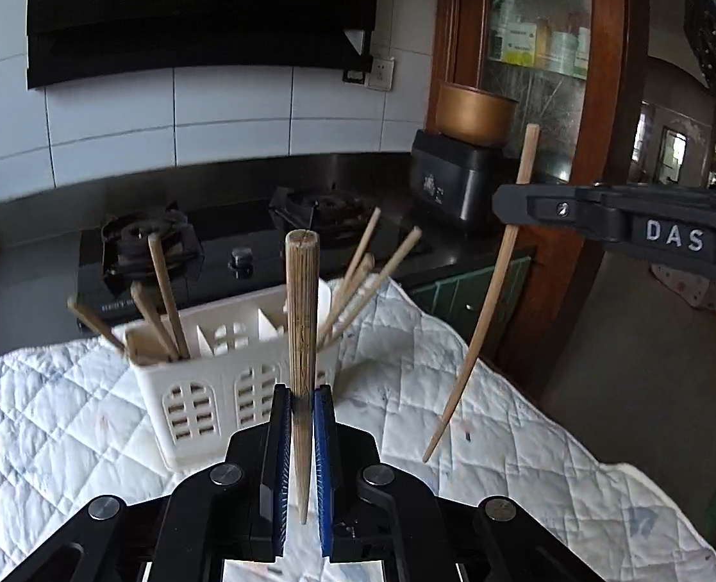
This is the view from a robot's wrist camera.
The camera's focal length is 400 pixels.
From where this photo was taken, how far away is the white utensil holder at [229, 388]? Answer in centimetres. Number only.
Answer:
30.9
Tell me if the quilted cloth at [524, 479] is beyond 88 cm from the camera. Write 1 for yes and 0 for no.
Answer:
0
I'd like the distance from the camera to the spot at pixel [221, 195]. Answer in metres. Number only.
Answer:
1.008
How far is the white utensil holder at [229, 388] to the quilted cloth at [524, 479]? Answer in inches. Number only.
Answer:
12.7
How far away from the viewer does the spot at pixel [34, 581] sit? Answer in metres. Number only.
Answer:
0.033
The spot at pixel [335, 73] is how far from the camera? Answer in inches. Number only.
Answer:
40.8
